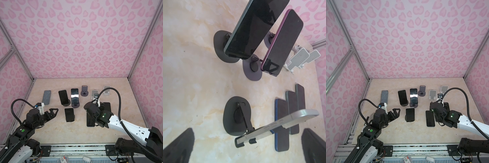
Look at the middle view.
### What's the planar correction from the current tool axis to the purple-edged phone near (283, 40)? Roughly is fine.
9 cm to the right, 3 cm up

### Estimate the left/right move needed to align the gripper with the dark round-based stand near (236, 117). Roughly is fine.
2 cm to the left

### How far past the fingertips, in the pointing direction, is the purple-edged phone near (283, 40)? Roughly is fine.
21 cm

